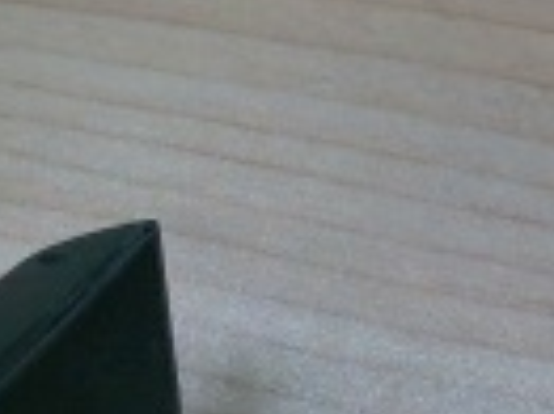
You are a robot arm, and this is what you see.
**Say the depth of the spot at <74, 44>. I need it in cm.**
Its depth is about 13.4 cm.

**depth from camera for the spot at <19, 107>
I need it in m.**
The camera is 0.131 m from the spot at <19, 107>.

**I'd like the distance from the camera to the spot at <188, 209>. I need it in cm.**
Its depth is about 11.8 cm.

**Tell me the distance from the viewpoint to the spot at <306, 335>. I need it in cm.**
Looks like 10.7 cm.

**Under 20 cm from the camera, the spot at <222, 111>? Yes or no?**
Yes

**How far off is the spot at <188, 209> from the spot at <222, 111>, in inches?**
My estimate is 0.6 in.

